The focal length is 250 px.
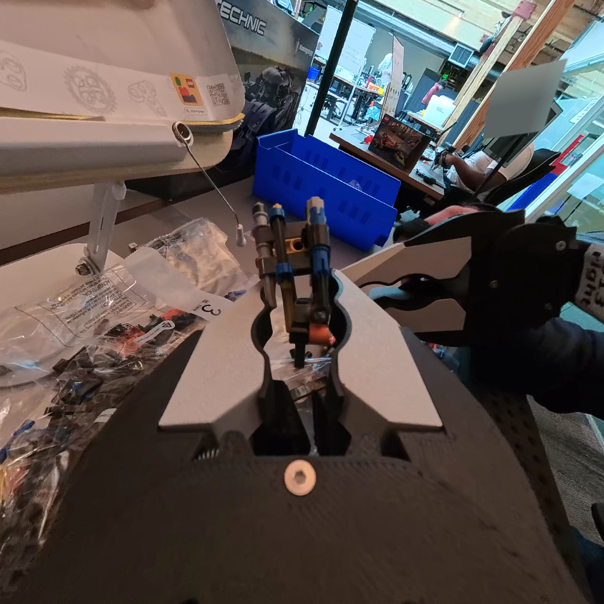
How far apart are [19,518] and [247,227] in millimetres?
387

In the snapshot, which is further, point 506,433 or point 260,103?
point 260,103

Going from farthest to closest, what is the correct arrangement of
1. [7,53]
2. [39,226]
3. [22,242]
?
[39,226] > [22,242] > [7,53]

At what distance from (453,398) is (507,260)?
135mm

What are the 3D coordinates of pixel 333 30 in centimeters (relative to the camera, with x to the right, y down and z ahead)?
(53.0, -450.2, 420.9)

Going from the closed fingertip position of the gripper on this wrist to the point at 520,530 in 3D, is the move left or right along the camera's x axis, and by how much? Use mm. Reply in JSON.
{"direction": "right", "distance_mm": 39}

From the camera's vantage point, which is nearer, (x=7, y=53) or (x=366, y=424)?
(x=366, y=424)

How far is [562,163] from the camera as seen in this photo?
3477 mm

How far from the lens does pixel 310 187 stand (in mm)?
464

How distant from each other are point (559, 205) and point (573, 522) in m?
3.873

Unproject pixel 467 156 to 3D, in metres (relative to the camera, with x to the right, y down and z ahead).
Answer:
(1.269, -1.114, 1.945)

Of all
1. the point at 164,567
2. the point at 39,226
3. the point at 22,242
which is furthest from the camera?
the point at 39,226

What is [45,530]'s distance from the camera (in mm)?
124

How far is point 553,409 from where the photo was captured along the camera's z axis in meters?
0.341

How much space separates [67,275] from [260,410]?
29.3cm

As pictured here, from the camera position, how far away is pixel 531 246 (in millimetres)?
155

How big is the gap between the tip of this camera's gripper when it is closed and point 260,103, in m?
0.471

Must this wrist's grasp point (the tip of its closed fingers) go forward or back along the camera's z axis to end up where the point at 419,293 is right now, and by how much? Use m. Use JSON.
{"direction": "forward", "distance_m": 0.032}

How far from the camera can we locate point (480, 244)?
0.520 feet

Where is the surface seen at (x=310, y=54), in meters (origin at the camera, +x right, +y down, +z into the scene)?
(0.018, -0.508, 0.520)

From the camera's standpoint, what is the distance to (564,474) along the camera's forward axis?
1255 millimetres

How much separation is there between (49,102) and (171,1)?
0.110 meters

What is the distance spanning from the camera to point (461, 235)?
6.18 inches

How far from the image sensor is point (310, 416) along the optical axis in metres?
0.243

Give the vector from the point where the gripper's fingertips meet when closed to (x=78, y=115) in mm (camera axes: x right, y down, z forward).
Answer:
(-103, -70, -35)

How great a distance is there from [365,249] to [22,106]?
478 millimetres

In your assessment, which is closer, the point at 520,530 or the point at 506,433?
the point at 520,530
